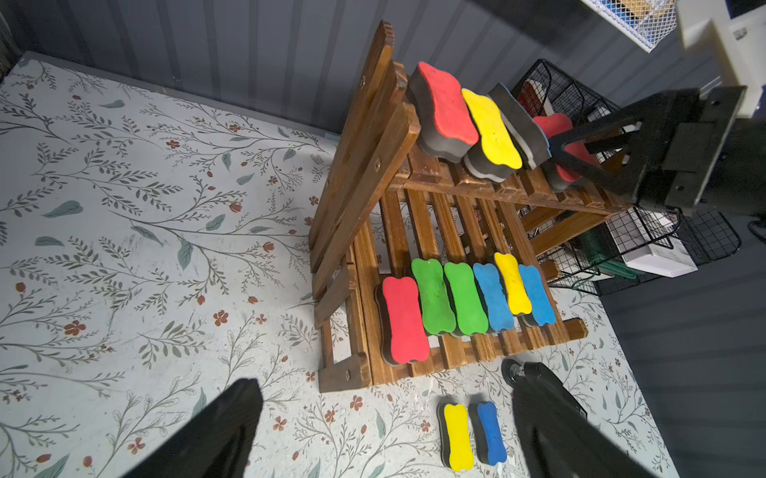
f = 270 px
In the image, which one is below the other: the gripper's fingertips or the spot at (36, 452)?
the spot at (36, 452)
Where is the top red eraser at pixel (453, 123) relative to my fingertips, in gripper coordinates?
right by 1.8 inches, up by 2.9 inches, forward by 4.8 inches
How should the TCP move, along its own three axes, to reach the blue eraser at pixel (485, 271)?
right by 4.5 inches, down by 3.0 inches, forward by 7.4 inches
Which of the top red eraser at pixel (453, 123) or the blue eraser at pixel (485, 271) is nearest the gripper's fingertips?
top red eraser
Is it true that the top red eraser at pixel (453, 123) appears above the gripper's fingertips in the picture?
yes
